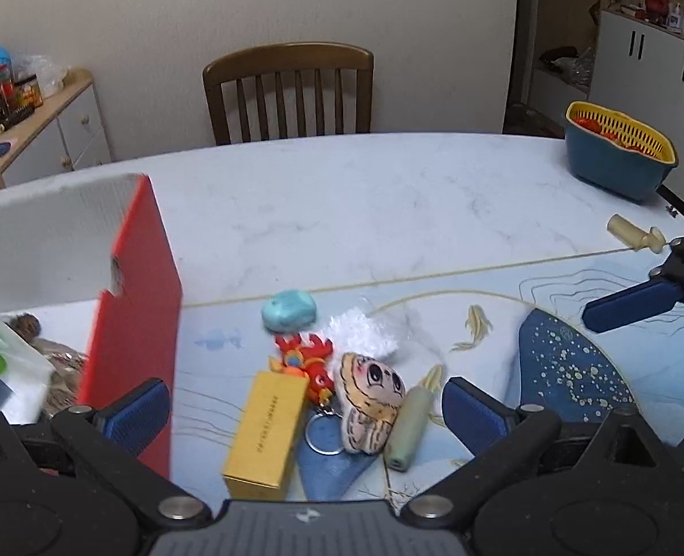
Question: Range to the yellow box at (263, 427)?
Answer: Depth: 21.5 cm.

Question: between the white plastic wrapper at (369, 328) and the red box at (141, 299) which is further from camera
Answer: The white plastic wrapper lies farther out.

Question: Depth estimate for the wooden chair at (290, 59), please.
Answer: It's about 101.5 cm away.

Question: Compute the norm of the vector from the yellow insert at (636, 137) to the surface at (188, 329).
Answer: Estimated: 65.9 cm.

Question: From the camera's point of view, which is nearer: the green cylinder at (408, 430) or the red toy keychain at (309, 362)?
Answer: It's the green cylinder.

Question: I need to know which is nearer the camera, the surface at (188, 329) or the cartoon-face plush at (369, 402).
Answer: The cartoon-face plush at (369, 402) is closer.

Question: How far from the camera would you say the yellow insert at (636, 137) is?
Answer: The camera is 51.4 cm from the yellow insert at (636, 137).

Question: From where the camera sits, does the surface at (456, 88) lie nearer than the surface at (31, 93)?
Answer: No

